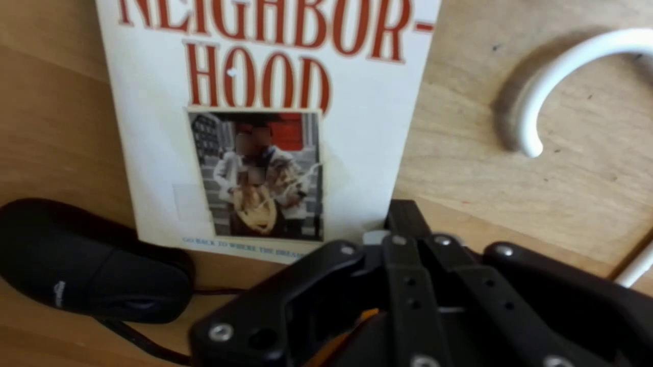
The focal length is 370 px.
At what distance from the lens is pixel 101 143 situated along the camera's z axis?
0.173 meters

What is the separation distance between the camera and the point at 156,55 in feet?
0.411

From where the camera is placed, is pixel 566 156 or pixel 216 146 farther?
pixel 566 156

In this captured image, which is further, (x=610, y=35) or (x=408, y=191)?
(x=408, y=191)

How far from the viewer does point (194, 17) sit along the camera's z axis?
0.388 feet

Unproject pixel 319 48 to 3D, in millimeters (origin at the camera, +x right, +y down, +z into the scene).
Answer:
(-3, -44, 121)

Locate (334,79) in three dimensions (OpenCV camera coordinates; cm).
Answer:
(0.2, -3.5, 12.6)

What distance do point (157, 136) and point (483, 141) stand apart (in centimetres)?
13.3

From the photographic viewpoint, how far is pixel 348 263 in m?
0.114

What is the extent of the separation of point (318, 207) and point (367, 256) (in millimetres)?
36

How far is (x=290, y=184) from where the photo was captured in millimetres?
149

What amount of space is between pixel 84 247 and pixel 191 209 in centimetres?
6.5

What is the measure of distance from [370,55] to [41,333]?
0.297 metres

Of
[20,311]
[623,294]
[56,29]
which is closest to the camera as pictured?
[623,294]

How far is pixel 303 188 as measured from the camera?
0.150 meters

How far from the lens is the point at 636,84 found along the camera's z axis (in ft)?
0.472

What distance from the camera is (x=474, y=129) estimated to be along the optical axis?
0.517 ft

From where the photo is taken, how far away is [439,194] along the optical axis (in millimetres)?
177

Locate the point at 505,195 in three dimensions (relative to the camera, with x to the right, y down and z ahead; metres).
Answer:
(0.082, 0.005, 0.175)

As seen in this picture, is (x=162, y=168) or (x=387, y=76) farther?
(x=162, y=168)

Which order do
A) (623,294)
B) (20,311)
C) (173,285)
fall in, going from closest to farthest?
(623,294), (173,285), (20,311)

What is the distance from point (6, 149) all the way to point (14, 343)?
18.0cm

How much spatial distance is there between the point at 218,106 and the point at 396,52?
6.4cm
